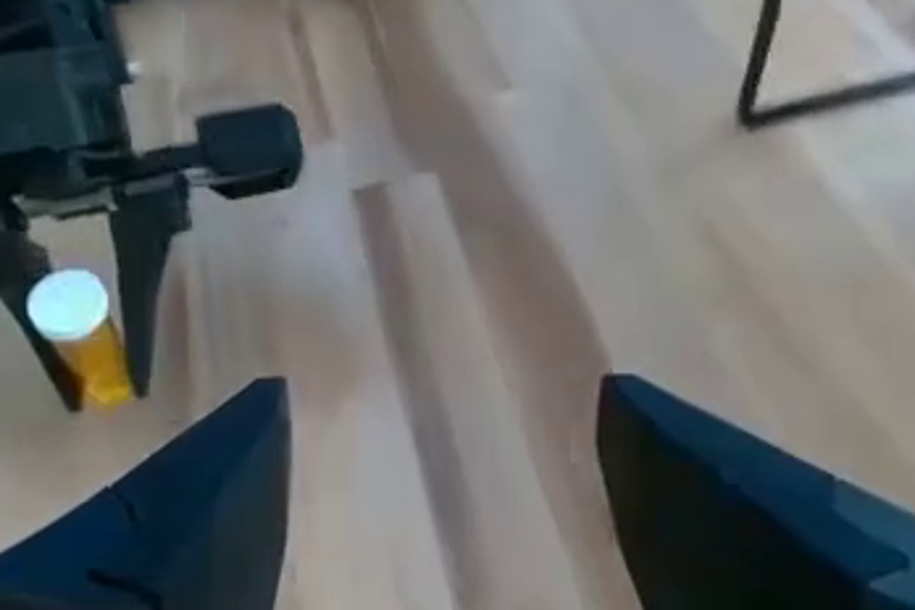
(1) I need the approach-axis distance from the fingertips to the yellow bottle at pixel (72, 319).
Solution: Around 17.4 cm
(2) left or right of the jaws: the yellow bottle at pixel (72, 319)
Solution: Left
